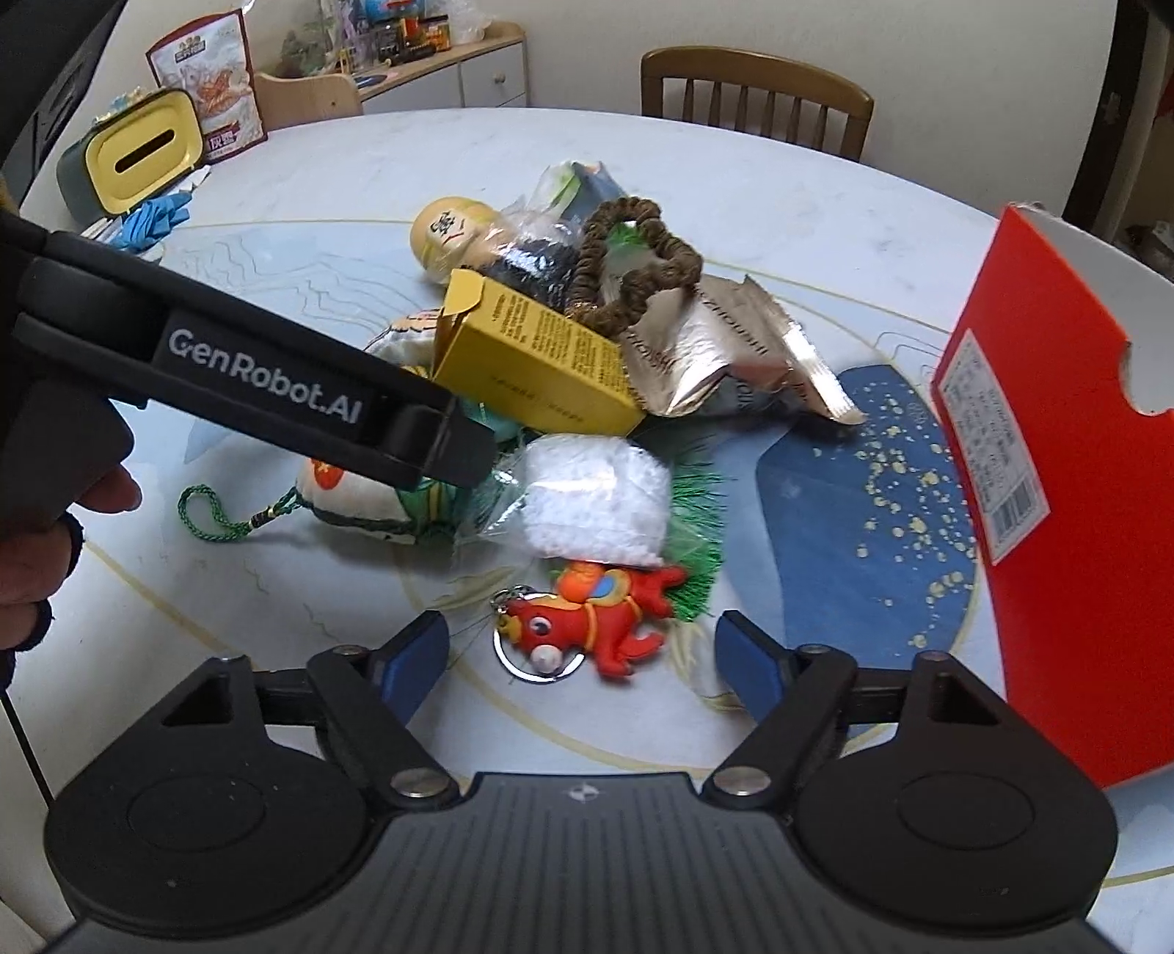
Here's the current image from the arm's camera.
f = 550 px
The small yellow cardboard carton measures 41 millimetres across.
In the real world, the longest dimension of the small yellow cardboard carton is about 75 millimetres.
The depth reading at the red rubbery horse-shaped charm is 158 millimetres.
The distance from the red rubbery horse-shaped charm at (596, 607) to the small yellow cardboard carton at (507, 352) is 84 millimetres.
